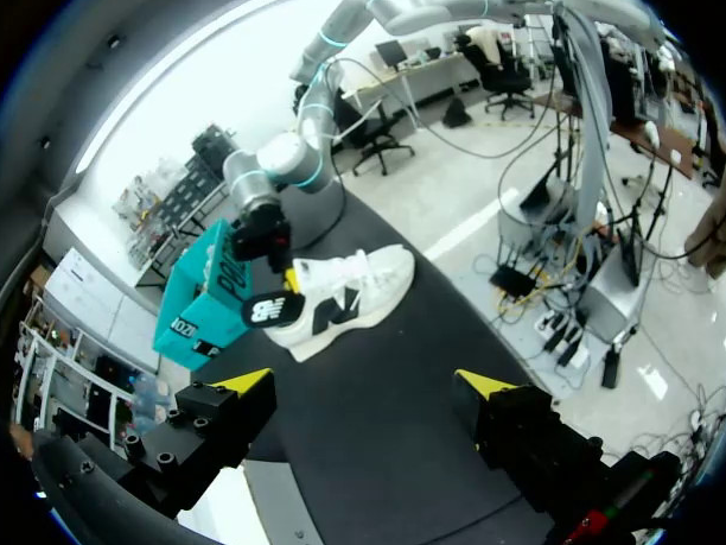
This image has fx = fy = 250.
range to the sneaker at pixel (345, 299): 39 cm.
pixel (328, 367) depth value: 41 cm.
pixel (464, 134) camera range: 218 cm.
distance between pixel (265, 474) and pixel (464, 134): 285 cm.
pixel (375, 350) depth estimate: 39 cm.
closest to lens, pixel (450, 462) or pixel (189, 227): Pixel (450, 462).
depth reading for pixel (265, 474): 26 cm.
